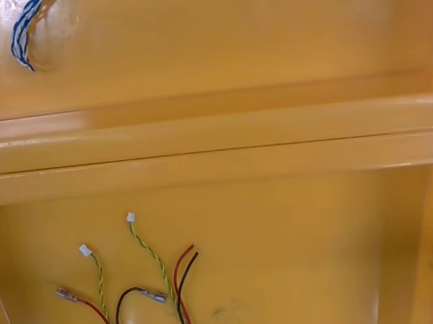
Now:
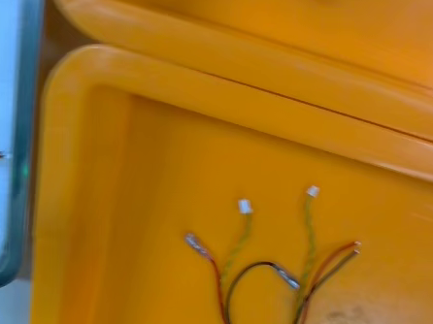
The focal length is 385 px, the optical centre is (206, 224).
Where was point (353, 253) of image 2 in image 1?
[196, 254]
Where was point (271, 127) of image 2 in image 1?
out of view
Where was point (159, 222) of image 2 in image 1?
[32, 287]
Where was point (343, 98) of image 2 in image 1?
[33, 157]
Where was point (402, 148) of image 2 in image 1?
[101, 175]
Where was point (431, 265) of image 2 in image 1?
[270, 238]
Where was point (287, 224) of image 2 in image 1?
[128, 251]
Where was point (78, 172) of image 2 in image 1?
out of view
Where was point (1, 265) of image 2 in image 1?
out of view
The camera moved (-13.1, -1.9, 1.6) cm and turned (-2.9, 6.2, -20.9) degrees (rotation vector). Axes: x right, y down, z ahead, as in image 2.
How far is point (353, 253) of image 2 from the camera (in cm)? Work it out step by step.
Same point in image 1: (196, 254)
Lens distortion: small
Without the rotation = (196, 254) rotated by (2.9, -6.2, 20.9) degrees = (148, 222)
Parallax in x = 148 - 353 = -205 px
Pixels from centre = 148 - 206 = -58 px
Depth = (focal length · move right - pixels from centre · move ahead) / parallax = (385 · (-13.1) - (-58) · 1.6) / (-205) = (-5043.5 - (-92.8)) / (-205) = -4950.7 / (-205) = 24.1 cm
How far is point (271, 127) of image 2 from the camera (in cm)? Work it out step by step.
Same point in image 1: out of view, so can't triangulate
Depth ≈ 15.2 cm
